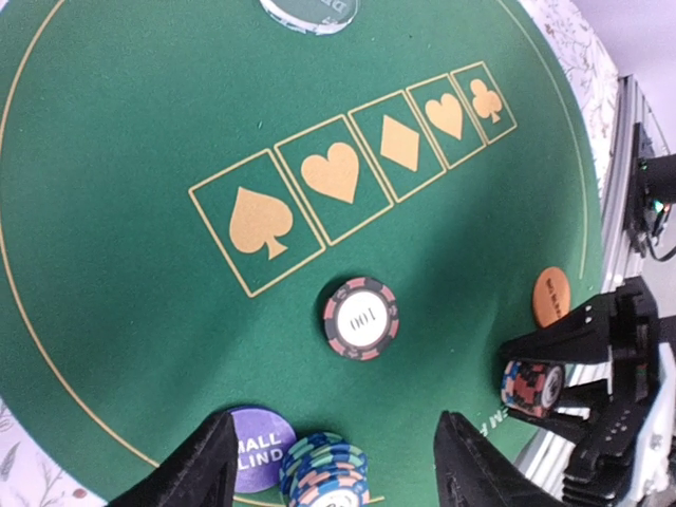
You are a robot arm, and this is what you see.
Can you tell whether the orange disc at 552,287 is farther from the camera or closer to it than the purple small-blind disc at 266,435? Answer: farther
To bring the purple small-blind disc at 266,435 to the orange disc at 552,287, should the robot move it toward the left or the right side of the image? Answer: right
Is the orange disc at 552,287 down or up from the purple small-blind disc at 266,435, going by the image? Answer: up
